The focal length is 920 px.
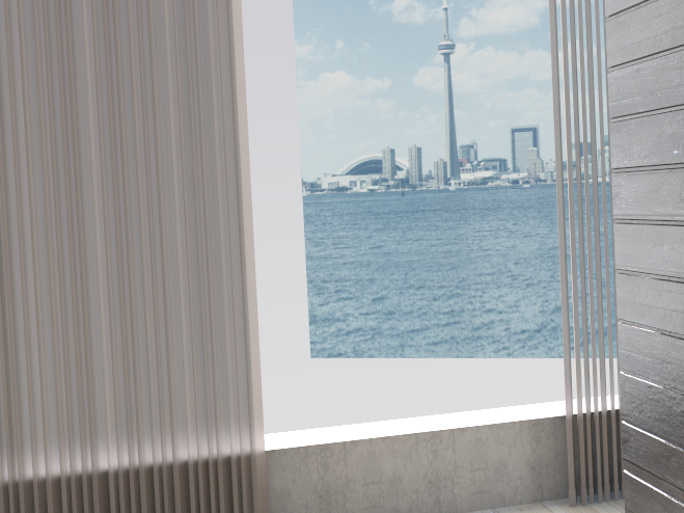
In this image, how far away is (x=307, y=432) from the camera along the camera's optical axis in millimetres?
2856

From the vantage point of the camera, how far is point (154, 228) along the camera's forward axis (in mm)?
2521

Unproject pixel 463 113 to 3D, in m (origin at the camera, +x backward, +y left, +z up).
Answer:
(-31.68, -4.22, 4.97)

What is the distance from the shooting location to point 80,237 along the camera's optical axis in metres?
2.48

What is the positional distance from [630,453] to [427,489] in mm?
723

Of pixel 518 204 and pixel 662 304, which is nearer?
pixel 662 304

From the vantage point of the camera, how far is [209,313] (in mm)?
2585

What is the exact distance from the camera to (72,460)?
2.51 meters

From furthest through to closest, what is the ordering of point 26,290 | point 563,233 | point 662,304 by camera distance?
1. point 563,233
2. point 26,290
3. point 662,304

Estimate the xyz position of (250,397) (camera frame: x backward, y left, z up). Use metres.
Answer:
(-2.59, 0.25, -0.39)

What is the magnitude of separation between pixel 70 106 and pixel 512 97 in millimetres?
29792

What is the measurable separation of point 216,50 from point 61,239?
65 cm

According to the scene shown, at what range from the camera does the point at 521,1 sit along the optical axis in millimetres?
30718

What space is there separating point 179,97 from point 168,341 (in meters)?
0.66

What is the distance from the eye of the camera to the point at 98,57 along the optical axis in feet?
8.08

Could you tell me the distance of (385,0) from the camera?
106 ft

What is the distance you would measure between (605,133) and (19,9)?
2954cm

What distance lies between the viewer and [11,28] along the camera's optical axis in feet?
7.97

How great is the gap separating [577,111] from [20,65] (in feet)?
5.16

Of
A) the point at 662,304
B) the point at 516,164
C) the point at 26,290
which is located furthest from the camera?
the point at 516,164

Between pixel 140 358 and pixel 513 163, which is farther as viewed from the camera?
pixel 513 163

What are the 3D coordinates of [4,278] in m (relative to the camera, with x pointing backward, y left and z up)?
(-2.47, 0.87, -0.06)

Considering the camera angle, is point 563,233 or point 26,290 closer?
point 26,290
